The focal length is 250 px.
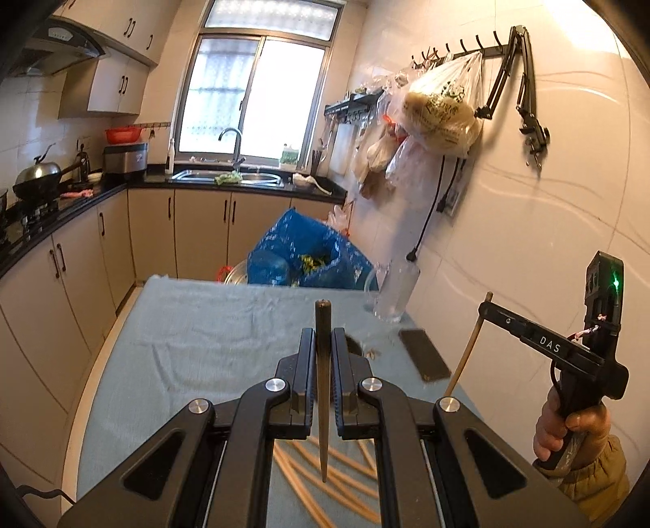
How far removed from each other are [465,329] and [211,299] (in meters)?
0.67

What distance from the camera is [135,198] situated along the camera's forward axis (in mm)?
1199

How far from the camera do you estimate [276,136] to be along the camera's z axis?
182.3cm

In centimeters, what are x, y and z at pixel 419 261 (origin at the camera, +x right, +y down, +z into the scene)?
(33.4, -3.2, 83.0)

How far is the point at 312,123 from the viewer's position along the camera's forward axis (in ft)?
5.83

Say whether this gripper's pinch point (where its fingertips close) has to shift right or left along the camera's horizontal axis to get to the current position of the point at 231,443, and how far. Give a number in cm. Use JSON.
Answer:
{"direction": "left", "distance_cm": 2.3}

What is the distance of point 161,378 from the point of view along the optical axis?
0.33 metres

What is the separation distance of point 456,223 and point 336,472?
68.8 cm

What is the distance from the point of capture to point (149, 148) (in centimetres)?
146.4

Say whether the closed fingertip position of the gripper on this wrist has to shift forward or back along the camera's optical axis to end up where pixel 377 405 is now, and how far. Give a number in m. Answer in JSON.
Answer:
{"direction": "back", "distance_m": 0.060}

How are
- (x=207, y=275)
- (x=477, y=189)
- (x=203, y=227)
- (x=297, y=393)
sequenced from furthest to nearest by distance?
(x=207, y=275) > (x=203, y=227) > (x=477, y=189) > (x=297, y=393)

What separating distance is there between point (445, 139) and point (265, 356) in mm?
680

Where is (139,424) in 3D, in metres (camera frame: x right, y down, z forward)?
(-0.270, 0.226, 0.239)

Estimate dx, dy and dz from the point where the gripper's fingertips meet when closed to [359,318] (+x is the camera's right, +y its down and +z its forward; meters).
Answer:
(0.090, 0.085, 0.486)

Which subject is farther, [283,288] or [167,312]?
[283,288]

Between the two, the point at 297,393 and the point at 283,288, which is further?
the point at 283,288

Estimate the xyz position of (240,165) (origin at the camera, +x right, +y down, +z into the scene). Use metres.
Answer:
(-0.646, -0.819, 1.753)

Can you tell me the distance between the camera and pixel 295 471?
0.26 m

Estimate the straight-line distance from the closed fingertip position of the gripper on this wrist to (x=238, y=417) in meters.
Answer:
0.07

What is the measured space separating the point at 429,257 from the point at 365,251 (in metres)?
0.48

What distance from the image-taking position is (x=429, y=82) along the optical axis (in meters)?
0.48

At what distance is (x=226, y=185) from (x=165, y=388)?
4.228 feet

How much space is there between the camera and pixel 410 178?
0.75 metres

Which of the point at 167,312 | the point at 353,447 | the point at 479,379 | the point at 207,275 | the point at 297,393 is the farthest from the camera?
the point at 207,275

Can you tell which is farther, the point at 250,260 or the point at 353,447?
the point at 250,260

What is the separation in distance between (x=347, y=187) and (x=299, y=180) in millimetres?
309

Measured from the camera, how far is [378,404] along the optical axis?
7.0 cm
